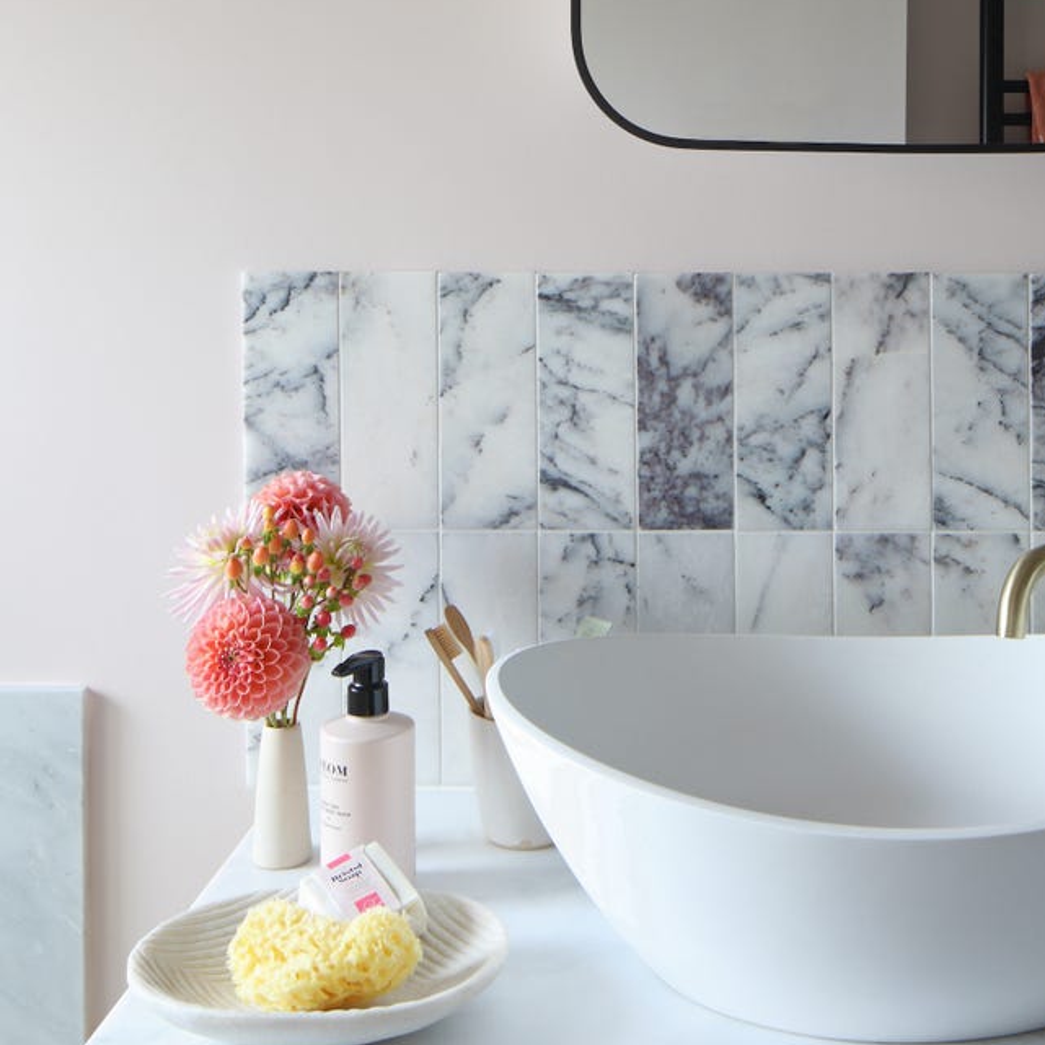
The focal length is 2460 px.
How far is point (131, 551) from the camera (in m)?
1.959
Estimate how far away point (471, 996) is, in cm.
150.2
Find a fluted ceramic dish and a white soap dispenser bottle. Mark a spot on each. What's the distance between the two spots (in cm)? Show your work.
Fluted ceramic dish: at (396, 1014), depth ~ 146.5 cm
White soap dispenser bottle: at (370, 770), depth ~ 169.1 cm
Offset in the image plane ~ 10.8 cm
Depth offset = 169.1 - 146.5 = 22.6 cm
Total distance = sqrt(offset in the image plane**2 + depth offset**2) = sqrt(10.8**2 + 22.6**2) = 25.0 cm
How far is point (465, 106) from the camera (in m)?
1.947
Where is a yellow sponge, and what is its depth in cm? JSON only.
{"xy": [320, 956], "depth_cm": 148.4}
